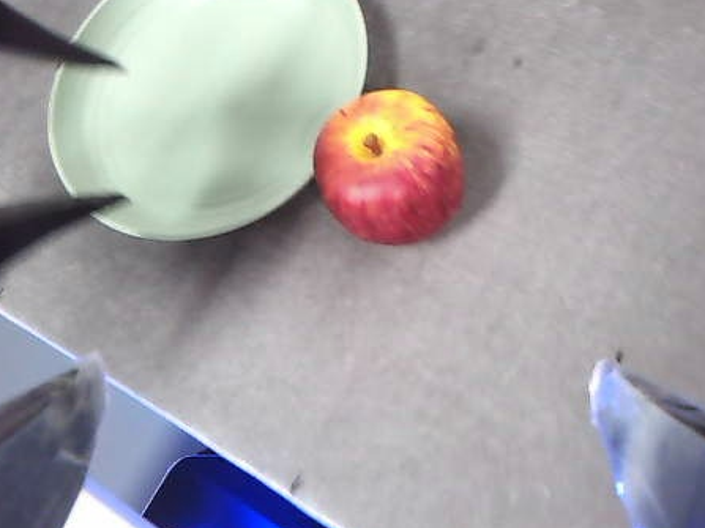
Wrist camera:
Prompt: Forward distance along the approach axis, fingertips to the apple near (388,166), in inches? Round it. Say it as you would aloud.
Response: Eight inches

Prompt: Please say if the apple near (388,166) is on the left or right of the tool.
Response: Right

